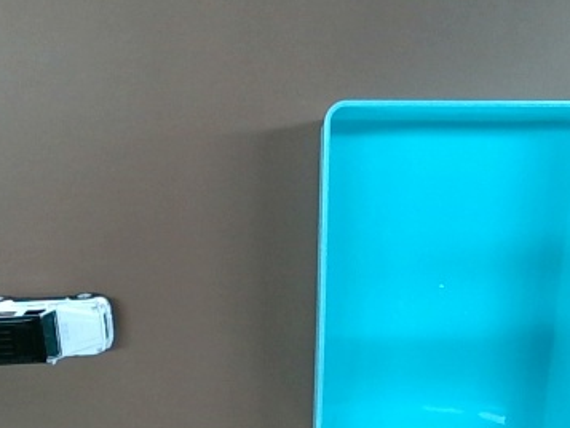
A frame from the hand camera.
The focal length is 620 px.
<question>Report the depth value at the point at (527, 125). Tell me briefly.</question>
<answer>Roughly 55.0 centimeters from the viewpoint.</answer>
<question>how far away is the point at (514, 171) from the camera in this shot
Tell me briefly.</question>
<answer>About 55.5 centimeters from the camera.</answer>
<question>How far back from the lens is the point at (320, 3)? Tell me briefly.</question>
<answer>Somewhere near 52.7 centimeters.</answer>
